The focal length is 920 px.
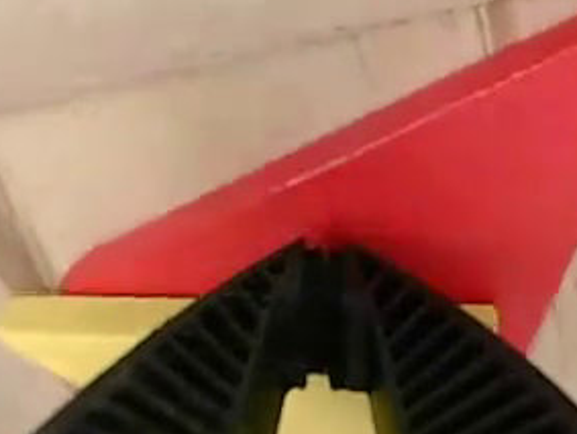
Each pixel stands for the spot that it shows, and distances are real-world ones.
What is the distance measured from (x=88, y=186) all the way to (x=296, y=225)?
1.24 inches

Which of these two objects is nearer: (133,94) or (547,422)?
(547,422)

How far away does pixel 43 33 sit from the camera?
124 mm

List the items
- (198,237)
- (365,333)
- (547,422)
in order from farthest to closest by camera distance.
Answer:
(198,237) → (365,333) → (547,422)

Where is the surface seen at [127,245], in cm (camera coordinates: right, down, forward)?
(-2.3, 0.4, 14.0)

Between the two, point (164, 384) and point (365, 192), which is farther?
point (365, 192)

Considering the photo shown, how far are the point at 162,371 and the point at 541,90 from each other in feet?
0.18

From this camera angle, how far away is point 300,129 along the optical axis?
0.415ft

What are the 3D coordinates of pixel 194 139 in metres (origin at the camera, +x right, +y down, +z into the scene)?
(-0.013, -0.011, 0.130)

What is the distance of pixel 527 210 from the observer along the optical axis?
120mm

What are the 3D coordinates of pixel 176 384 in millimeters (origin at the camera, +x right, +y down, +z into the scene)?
(-12, 17, 101)

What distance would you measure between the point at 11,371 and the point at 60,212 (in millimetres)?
36

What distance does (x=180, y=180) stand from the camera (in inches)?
5.29

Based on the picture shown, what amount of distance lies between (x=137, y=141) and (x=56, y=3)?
0.071ft

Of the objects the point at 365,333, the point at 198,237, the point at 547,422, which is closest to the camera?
the point at 547,422

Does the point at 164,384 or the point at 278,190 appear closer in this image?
the point at 164,384

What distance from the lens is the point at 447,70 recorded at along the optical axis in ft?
0.39

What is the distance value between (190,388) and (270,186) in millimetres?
35

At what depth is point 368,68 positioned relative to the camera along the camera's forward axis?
11.9 centimetres

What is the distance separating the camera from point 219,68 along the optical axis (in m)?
0.12

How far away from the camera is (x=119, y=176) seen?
0.14m

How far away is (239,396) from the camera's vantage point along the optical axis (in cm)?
10.0

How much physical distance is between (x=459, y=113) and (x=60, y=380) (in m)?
0.09
